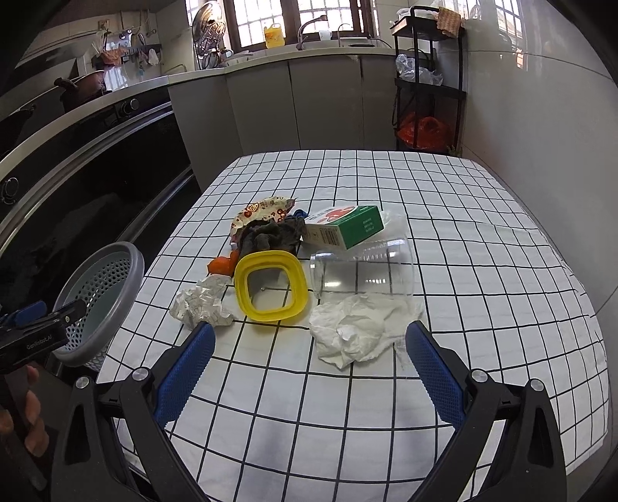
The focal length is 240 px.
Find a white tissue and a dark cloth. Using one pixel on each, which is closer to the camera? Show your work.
White tissue: at (355, 328), depth: about 19.5 cm
Dark cloth: at (260, 236), depth: about 27.0 cm
Comparison: 19.5 < 27.0
Closer to the camera: white tissue
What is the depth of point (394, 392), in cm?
17.2
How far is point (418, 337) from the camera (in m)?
0.095
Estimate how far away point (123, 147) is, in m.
0.476
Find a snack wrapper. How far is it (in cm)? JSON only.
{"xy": [273, 208], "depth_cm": 33.6}
